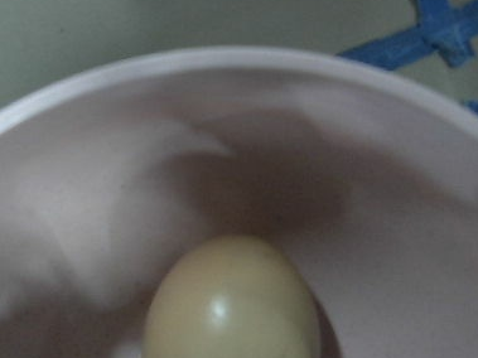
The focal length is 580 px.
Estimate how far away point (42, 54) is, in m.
0.159
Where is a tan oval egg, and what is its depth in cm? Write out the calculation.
Location: (230, 347)
Endpoints: (141, 356), (318, 356)
Span in pixels = 318 - 141 = 177 px
True span ≈ 4.2 cm
Depth = focal length × true span / span in pixels = 580 × 4.2 / 177 = 13.8 cm
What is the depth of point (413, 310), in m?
0.155
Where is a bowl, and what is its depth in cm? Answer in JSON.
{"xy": [5, 274], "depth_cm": 14.8}
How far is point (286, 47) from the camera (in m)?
0.162
